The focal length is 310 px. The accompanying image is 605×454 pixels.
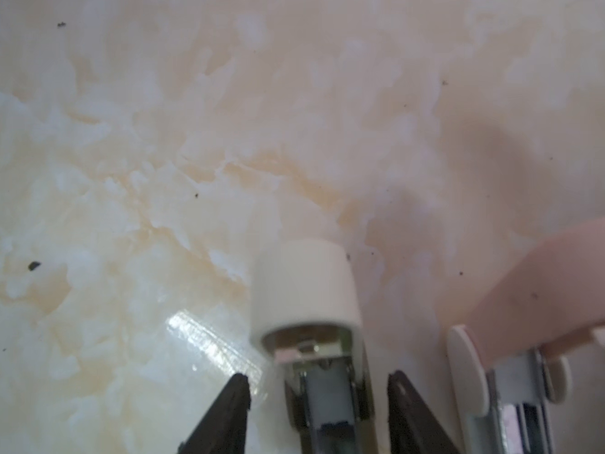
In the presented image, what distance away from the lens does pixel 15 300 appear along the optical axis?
13.5 cm

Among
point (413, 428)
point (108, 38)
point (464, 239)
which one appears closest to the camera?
point (413, 428)

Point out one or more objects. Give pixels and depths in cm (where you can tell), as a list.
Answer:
- white stapler [307,291]
- pink stapler [581,282]: 5.2 cm

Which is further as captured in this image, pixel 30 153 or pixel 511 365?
pixel 30 153

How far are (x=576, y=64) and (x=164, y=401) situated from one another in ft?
0.685

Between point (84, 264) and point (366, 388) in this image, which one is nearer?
point (366, 388)

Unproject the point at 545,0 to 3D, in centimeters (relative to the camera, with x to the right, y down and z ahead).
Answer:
(10.2, -8.9, 12.0)

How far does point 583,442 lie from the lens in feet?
0.361

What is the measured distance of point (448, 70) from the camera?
4.82 inches

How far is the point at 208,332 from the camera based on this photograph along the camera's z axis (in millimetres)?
126

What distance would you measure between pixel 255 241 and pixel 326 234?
29 millimetres

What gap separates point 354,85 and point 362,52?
0.014 m

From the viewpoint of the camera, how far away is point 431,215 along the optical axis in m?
0.120

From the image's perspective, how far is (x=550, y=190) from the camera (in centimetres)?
11.6

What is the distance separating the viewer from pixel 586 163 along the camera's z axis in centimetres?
11.5

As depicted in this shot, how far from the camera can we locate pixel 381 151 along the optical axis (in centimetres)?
12.3

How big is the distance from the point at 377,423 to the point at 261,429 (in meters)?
0.045

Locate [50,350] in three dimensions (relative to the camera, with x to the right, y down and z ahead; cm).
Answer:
(-10.3, 4.7, 13.2)
